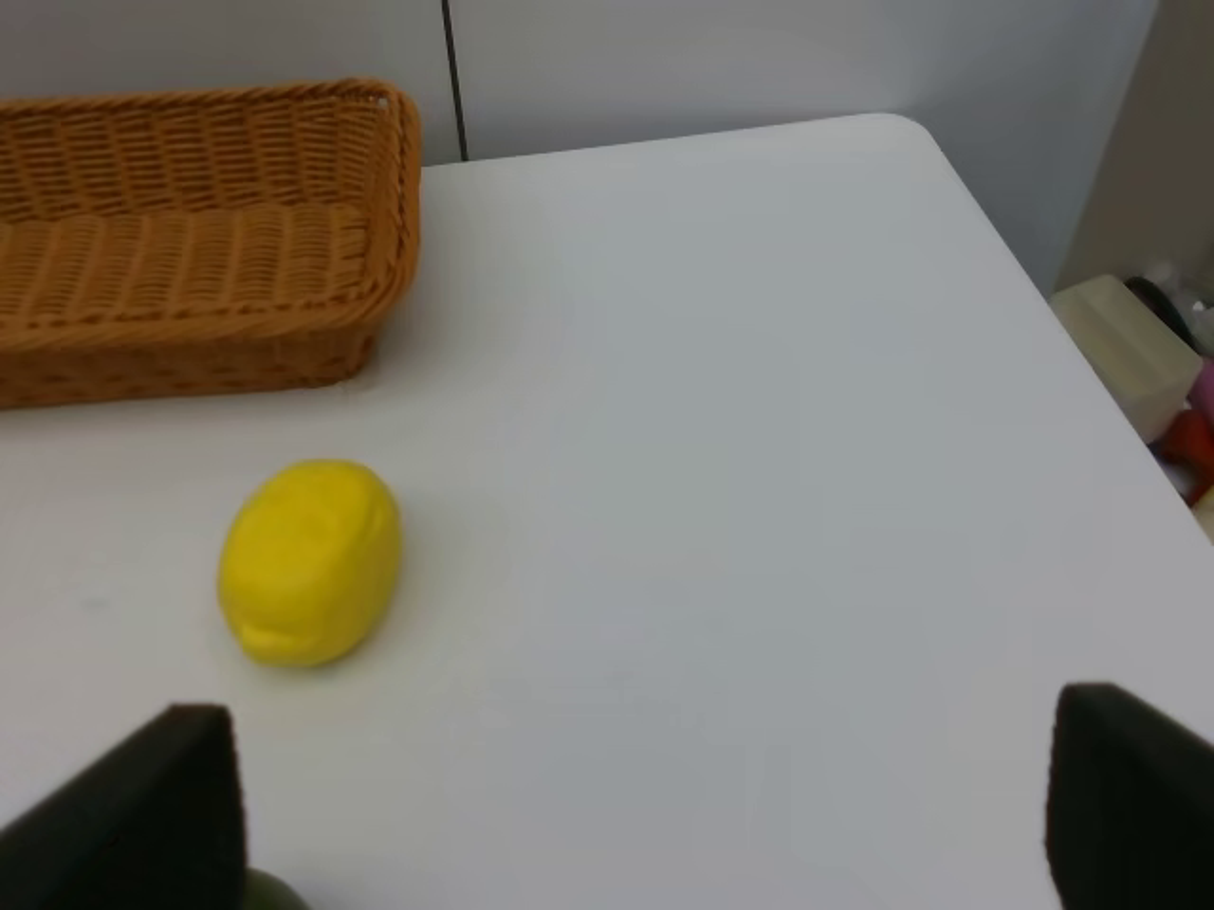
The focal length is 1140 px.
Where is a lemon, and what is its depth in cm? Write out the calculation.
Position in the image: (308, 562)
Endpoints: (310, 461), (310, 666)
Size in the image = 666 - 461 = 205 px
True size ≈ 7.8 cm
Depth = focal length · true size / size in the image = 1140 · 7.8 / 205 = 43.4 cm
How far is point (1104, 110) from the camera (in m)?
0.722
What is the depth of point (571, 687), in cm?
42.4
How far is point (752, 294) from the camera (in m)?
0.588
